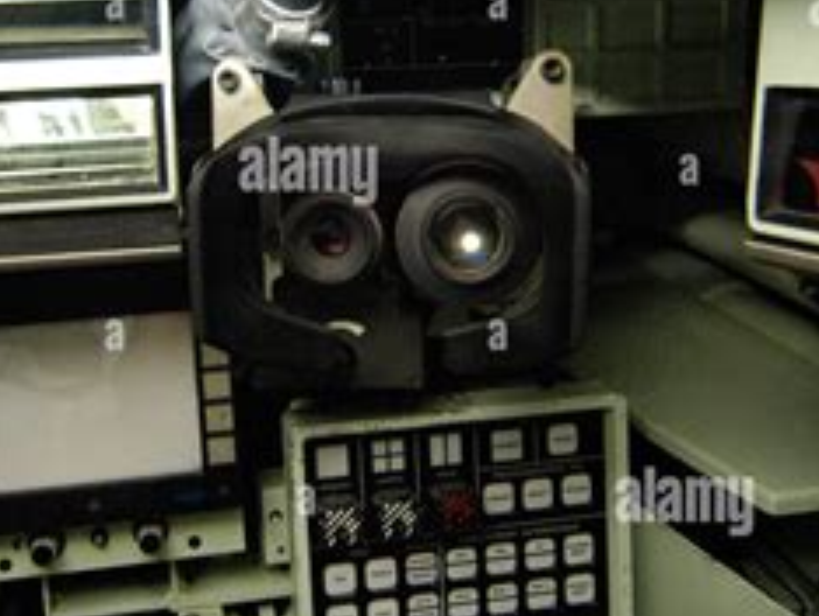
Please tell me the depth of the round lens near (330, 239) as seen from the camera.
about 47.4 cm
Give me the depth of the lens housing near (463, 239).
about 46.2 cm
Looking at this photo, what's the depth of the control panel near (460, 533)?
about 57.9 cm
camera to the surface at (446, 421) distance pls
about 57.3 cm
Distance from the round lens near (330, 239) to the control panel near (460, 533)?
about 21.8 cm
